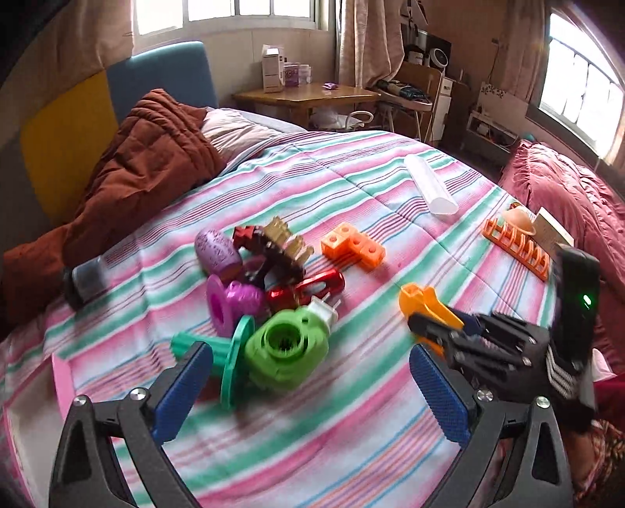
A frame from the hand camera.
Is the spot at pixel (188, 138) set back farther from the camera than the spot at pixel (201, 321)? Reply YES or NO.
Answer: YES
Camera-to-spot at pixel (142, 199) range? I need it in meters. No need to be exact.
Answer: Around 0.28 metres
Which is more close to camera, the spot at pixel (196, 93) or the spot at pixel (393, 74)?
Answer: The spot at pixel (196, 93)
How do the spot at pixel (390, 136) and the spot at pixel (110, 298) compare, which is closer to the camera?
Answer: The spot at pixel (110, 298)
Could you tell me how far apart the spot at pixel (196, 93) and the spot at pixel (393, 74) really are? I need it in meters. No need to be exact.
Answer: Around 1.33 metres
